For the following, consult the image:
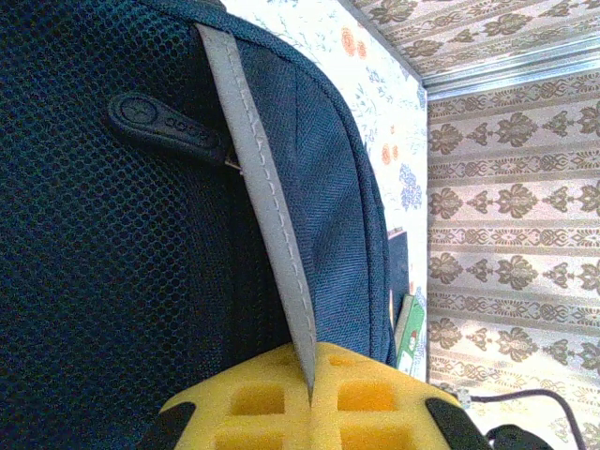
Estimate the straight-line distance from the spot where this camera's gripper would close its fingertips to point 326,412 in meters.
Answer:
0.03

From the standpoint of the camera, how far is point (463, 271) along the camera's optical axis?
0.77 metres

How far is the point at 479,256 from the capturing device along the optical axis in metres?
0.75

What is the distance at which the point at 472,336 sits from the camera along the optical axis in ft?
2.48

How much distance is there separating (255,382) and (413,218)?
659 millimetres

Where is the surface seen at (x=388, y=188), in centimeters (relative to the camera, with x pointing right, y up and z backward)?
(13.8, 5.9, -58.9)

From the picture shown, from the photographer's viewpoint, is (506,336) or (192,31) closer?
(192,31)

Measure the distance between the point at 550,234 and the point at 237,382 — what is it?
77.5 centimetres

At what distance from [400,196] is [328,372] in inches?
23.30

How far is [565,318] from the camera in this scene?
26.15 inches

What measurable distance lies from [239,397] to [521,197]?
78.2cm

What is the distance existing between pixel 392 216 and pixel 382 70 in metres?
0.23

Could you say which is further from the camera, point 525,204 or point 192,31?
point 525,204

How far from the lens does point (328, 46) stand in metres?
0.44

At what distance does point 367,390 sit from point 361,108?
49.0 centimetres

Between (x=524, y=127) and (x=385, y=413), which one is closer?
(x=385, y=413)

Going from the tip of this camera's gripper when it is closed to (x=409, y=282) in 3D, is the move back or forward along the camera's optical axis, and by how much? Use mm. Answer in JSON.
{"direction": "forward", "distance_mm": 548}

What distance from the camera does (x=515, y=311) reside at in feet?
2.33

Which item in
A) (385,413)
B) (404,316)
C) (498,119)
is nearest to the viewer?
(385,413)

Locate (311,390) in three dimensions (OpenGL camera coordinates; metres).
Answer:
(0.002, -0.031, -0.067)

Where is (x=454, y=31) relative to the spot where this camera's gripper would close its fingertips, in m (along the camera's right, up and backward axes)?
(0.252, 0.361, -0.514)

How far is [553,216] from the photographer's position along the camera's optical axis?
678 millimetres

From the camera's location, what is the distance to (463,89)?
76.8 cm

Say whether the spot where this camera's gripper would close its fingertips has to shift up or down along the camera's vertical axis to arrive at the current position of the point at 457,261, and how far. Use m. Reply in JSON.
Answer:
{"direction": "down", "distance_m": 0.041}

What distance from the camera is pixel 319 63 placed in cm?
42.5

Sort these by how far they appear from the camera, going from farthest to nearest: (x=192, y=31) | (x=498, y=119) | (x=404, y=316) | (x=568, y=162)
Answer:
1. (x=498, y=119)
2. (x=568, y=162)
3. (x=404, y=316)
4. (x=192, y=31)

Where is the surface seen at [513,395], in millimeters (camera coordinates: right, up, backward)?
(407, -329, -701)
